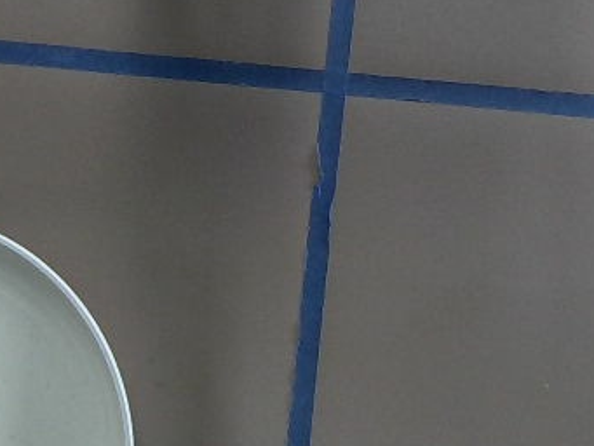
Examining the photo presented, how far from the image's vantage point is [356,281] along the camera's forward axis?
1.164 feet

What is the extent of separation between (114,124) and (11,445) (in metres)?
0.149

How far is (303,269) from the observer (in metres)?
0.355

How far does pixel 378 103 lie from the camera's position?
13.84 inches

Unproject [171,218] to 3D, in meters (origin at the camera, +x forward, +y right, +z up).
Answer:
(0.356, -0.056, 0.002)

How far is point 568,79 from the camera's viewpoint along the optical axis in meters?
0.349

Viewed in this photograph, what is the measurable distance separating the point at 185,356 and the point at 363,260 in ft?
0.293

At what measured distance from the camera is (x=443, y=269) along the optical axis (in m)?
0.354

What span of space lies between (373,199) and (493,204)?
0.171ft

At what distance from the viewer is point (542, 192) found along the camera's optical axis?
13.84 inches

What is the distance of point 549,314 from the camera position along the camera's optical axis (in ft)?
1.160

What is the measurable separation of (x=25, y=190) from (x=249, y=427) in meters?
0.145

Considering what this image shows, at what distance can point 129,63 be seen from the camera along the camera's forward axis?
35.3cm

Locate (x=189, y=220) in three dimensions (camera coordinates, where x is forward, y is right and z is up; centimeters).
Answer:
(35.6, -4.8, 0.1)

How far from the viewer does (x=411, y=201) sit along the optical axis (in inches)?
13.90

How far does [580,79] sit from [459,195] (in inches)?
2.88

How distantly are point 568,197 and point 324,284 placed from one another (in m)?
0.112

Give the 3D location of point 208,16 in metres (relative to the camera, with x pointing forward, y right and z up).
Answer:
(0.352, -0.039, 0.091)
